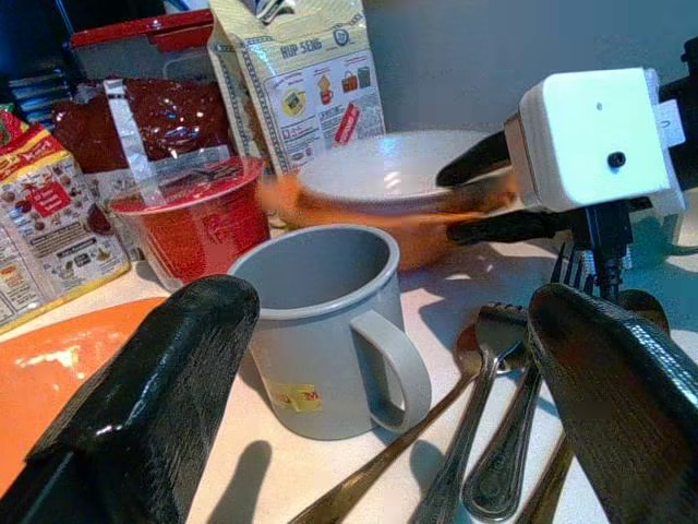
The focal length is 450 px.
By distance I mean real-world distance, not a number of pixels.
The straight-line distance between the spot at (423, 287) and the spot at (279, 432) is 14.1 centimeters.
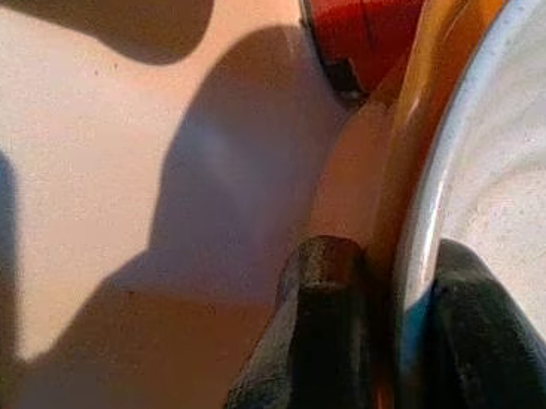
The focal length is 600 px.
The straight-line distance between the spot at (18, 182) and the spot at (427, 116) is 7.8 centimeters.
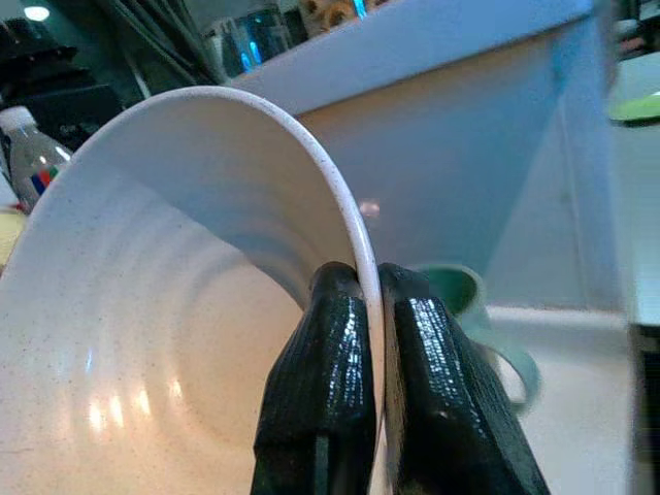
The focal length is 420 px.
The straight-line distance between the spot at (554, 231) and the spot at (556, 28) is 11.8 centimeters.
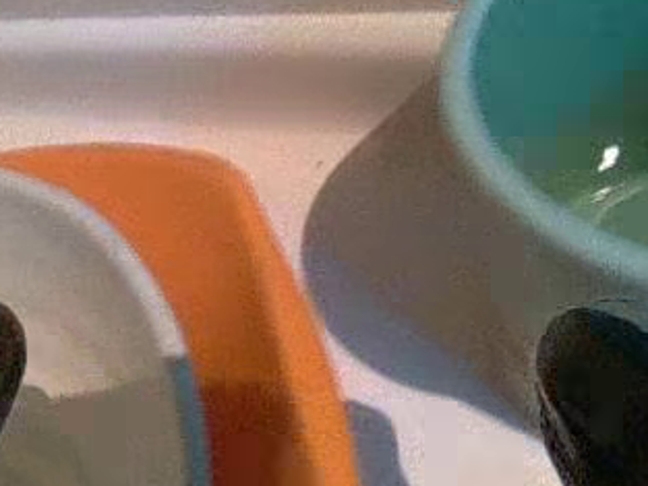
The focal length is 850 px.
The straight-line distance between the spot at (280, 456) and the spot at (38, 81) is 16.3 centimeters.
